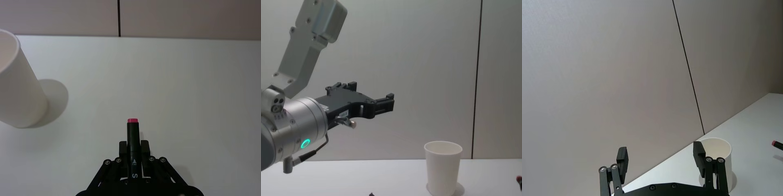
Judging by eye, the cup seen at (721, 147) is 40 centimeters from the camera.
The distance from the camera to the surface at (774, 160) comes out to 44 centimeters.
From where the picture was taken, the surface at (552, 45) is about 36 centimeters away.
